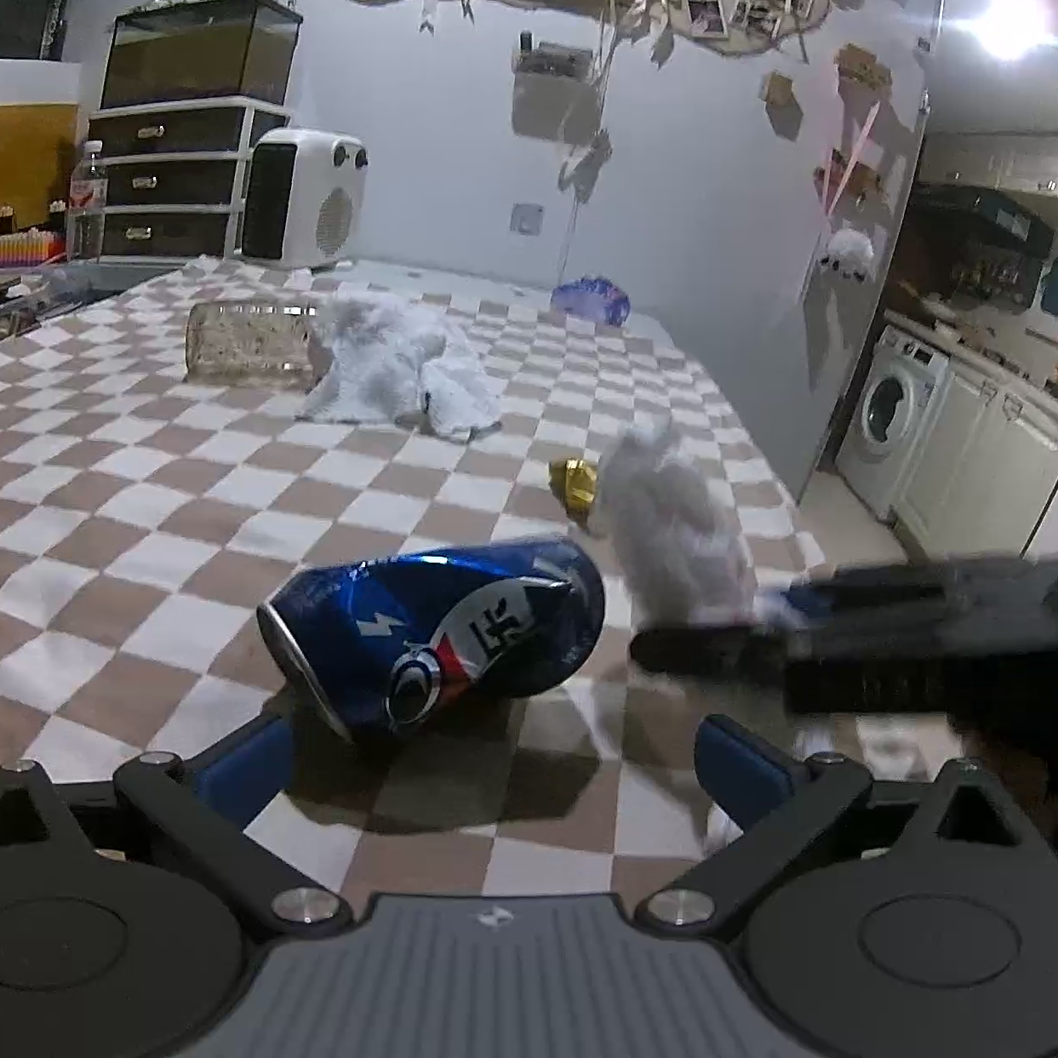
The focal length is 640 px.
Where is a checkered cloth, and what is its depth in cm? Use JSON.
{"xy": [67, 498], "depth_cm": 28.3}
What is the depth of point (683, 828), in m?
0.197
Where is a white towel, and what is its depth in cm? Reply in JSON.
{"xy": [401, 368], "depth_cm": 43.0}
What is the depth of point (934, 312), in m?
2.322
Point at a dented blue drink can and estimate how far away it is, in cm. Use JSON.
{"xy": [436, 631], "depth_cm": 15.8}
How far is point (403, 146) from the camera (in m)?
0.945
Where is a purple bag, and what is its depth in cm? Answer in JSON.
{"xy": [594, 298], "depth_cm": 81.2}
